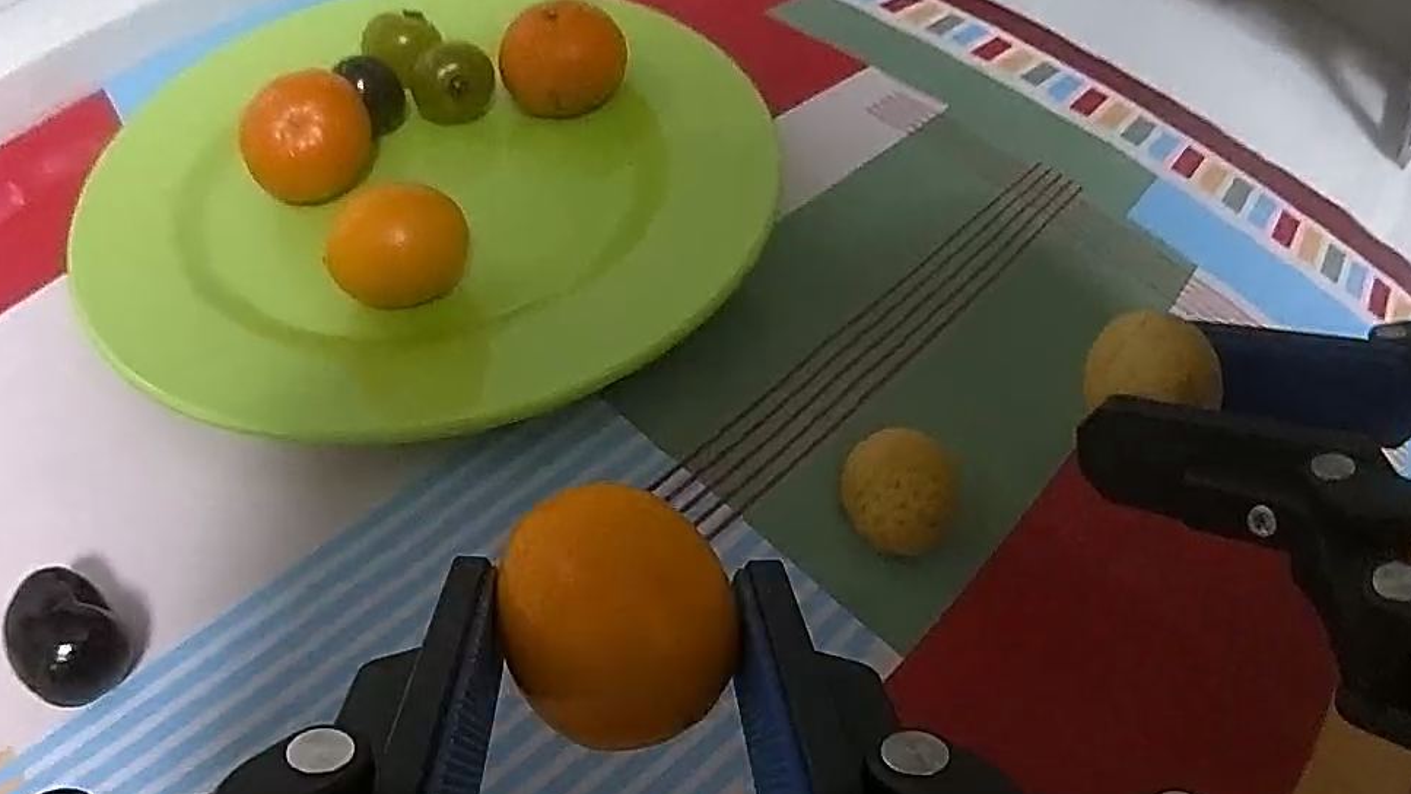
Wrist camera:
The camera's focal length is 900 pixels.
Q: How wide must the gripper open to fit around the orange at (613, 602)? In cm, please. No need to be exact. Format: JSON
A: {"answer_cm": 3}
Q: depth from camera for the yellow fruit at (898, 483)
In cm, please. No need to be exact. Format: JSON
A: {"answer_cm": 18}
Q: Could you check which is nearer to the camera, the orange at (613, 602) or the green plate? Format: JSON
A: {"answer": "orange"}
